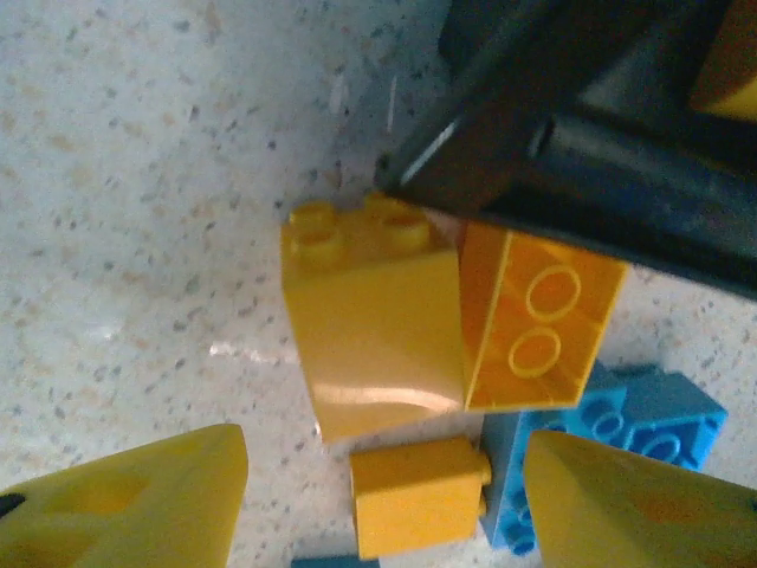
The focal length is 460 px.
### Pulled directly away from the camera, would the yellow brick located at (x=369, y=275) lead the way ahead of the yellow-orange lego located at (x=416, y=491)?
No.

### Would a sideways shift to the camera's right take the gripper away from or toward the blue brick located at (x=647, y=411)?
Toward.

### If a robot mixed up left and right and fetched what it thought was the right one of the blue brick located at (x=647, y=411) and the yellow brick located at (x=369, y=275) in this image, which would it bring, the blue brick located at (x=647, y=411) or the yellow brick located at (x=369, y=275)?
The yellow brick.

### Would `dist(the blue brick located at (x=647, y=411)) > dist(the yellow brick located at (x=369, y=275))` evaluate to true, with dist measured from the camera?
Yes.

